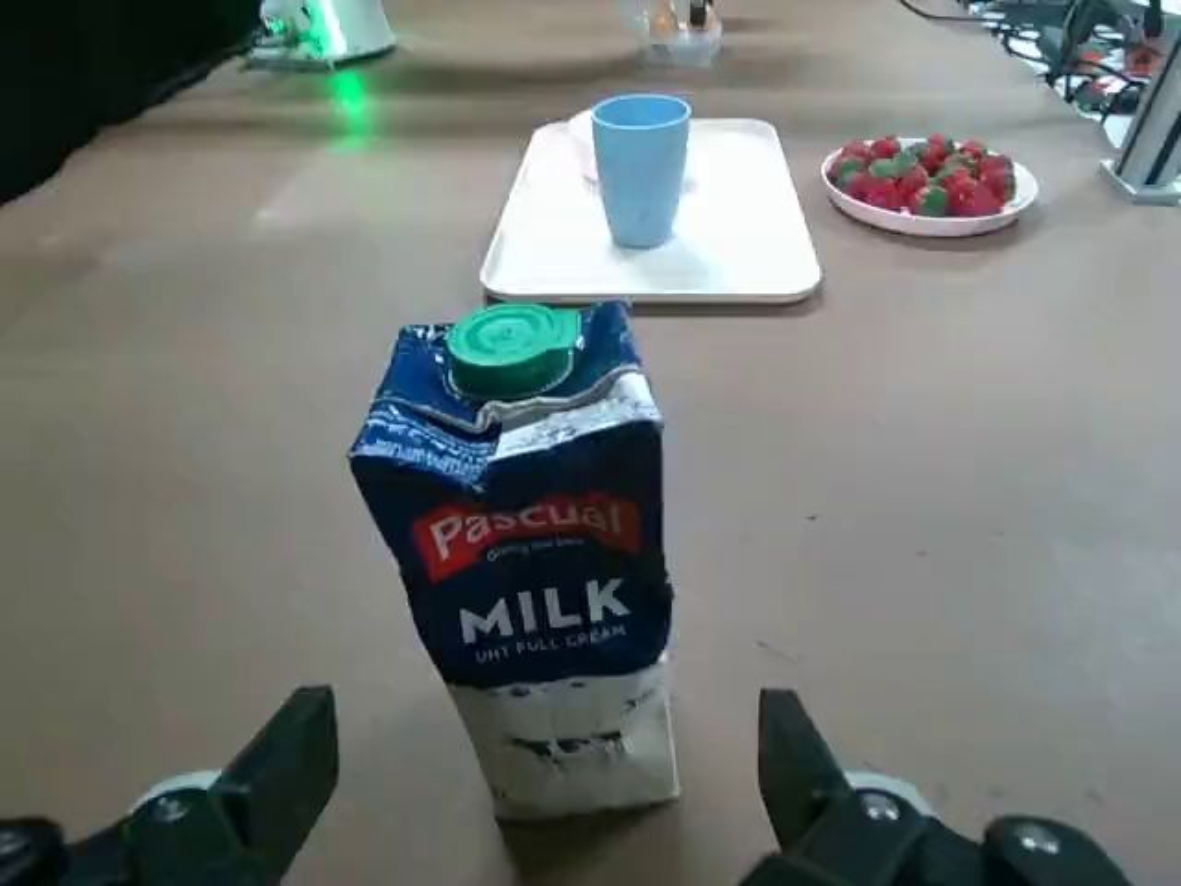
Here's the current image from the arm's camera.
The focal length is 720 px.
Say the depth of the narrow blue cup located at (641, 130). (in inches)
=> 21 in
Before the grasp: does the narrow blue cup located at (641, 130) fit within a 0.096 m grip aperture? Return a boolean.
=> True
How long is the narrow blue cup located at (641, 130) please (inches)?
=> 5 in
